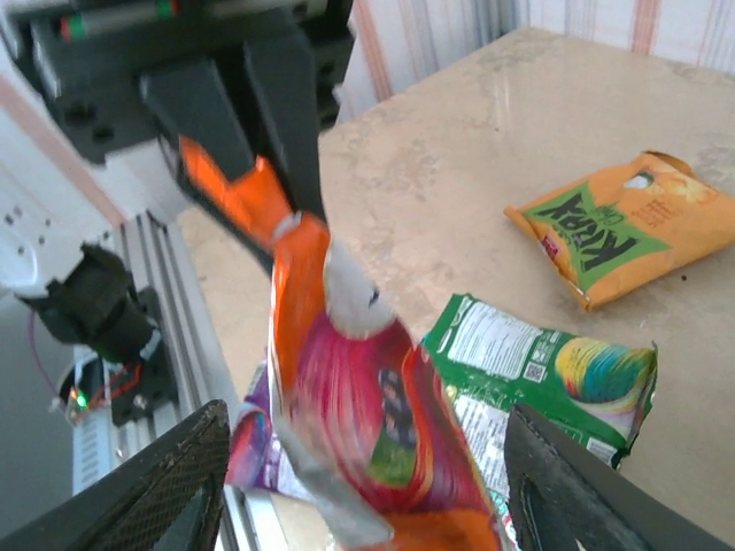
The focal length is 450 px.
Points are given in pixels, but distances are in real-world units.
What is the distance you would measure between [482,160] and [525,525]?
557 mm

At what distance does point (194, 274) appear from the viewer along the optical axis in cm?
60.9

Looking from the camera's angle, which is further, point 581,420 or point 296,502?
point 296,502

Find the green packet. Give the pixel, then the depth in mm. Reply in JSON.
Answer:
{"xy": [540, 367], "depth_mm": 307}

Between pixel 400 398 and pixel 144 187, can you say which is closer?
pixel 400 398

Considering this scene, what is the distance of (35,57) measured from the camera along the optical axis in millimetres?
116

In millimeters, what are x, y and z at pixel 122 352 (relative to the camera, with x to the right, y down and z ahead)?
(-266, 88, 494)

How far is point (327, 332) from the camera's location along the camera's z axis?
0.349 ft

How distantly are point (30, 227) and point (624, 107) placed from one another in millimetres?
674

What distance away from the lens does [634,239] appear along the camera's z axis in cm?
39.0

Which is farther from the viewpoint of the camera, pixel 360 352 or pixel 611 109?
pixel 611 109

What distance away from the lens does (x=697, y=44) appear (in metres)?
0.578

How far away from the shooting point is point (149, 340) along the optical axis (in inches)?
20.39

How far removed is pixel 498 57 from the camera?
76.7 cm

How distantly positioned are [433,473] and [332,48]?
14.0 centimetres

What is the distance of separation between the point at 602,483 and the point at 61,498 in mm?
530

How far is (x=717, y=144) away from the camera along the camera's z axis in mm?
488

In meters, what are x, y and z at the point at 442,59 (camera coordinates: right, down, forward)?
(0.149, -0.408, 0.859)
